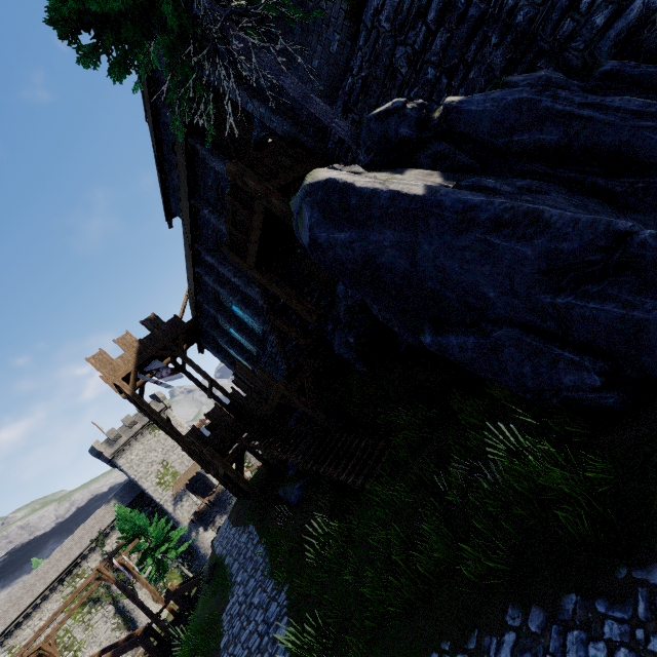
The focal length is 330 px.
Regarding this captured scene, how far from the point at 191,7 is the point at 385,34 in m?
4.06

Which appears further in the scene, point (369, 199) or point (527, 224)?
point (369, 199)

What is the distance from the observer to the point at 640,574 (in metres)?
3.27

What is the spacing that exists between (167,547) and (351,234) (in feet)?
124

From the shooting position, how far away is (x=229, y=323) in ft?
71.4

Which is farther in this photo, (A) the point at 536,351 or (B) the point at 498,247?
(A) the point at 536,351

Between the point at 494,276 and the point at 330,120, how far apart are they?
4.69 metres

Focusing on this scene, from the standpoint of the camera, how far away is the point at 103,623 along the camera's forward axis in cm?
4091

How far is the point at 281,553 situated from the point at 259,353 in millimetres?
13469

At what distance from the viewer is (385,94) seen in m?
8.00

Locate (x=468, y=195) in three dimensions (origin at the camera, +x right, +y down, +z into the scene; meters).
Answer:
(1.78, -1.69, 4.17)

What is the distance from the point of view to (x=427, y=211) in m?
4.32

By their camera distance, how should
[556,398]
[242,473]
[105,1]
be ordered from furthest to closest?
[242,473] > [105,1] > [556,398]

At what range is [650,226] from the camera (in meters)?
4.39

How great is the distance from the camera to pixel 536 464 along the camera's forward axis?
197 inches

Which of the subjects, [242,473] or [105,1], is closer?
[105,1]

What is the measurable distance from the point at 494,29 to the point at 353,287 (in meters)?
5.30

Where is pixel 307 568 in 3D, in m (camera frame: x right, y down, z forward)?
(-0.64, 7.29, 9.98)

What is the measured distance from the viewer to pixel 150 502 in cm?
4825

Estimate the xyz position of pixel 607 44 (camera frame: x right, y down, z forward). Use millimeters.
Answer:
(4163, -4239, 4906)

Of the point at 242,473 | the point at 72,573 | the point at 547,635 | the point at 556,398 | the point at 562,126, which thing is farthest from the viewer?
the point at 72,573

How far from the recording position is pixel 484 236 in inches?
159

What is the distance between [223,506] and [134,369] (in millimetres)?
35814
